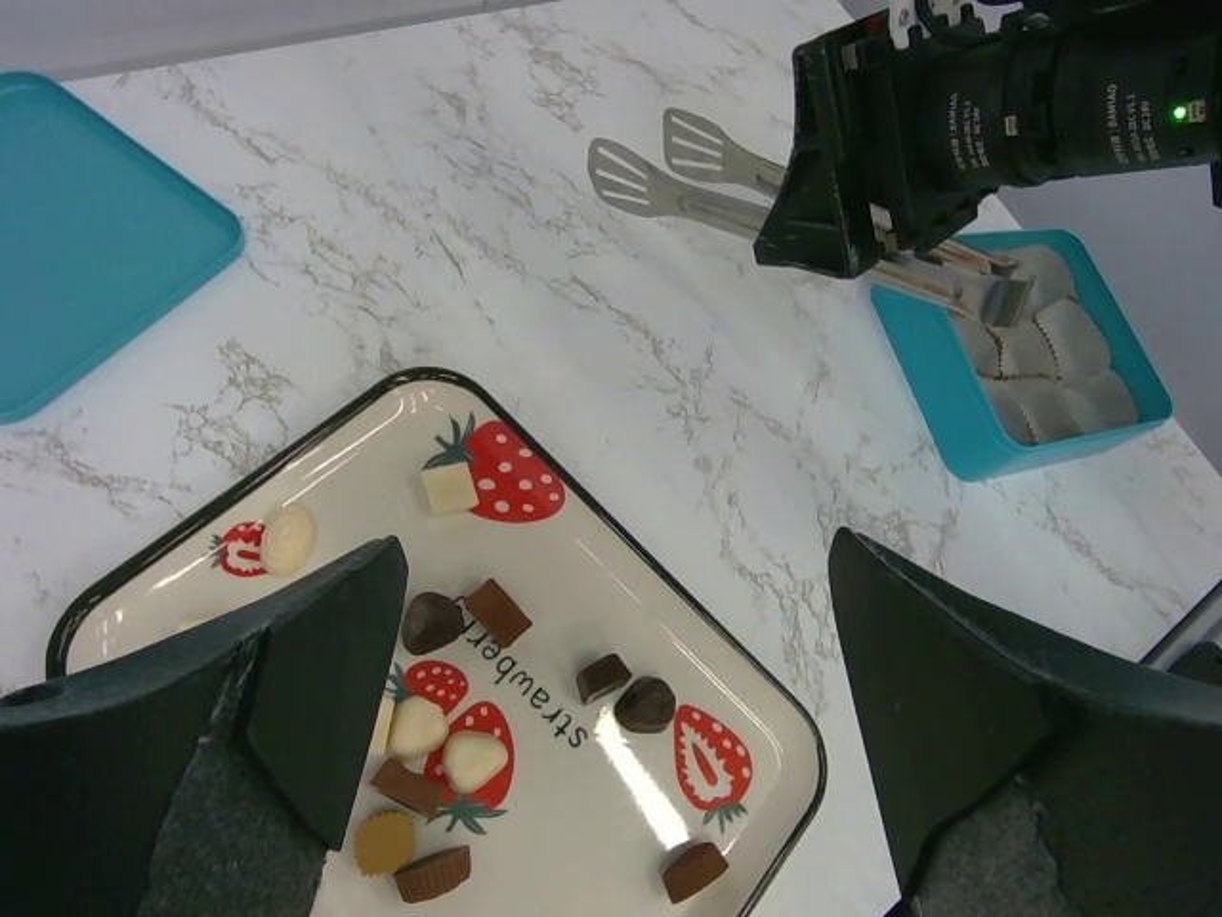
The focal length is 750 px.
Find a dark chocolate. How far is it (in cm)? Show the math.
Location: (430, 625)
Edges: (432, 593), (432, 652)
Size in the image = 652 − 593 = 59 px
Actual size ≈ 3.1 cm
Distance from the camera = focal length × actual size / size in the image = 750 × 3.1 / 59 = 39.4 cm
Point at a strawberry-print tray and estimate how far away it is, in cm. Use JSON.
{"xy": [575, 830], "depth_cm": 39.5}
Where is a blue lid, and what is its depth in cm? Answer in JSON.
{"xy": [107, 237], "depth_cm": 45.0}
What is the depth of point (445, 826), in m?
0.38
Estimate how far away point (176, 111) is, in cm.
50.0
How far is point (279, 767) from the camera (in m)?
0.10
